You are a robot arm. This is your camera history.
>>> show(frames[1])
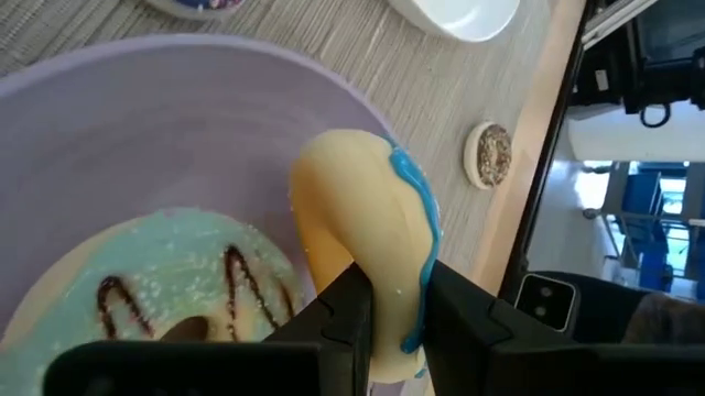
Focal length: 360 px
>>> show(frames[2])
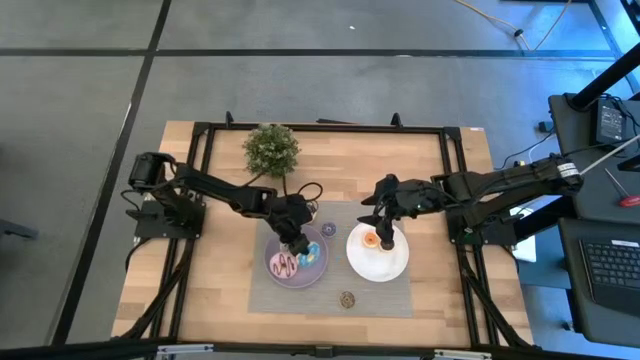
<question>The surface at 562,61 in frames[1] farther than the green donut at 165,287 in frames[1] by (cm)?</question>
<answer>30.6 centimeters</answer>
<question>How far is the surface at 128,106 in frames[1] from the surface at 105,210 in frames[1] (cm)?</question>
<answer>3.3 centimeters</answer>
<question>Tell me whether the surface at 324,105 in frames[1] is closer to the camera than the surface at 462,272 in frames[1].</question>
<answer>yes</answer>
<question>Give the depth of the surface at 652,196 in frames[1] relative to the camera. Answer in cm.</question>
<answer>268.5 centimeters</answer>
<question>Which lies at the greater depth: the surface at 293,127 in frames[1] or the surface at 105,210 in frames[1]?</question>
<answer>the surface at 293,127 in frames[1]</answer>
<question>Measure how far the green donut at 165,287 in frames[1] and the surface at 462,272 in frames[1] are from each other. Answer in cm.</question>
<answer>22.6 centimeters</answer>
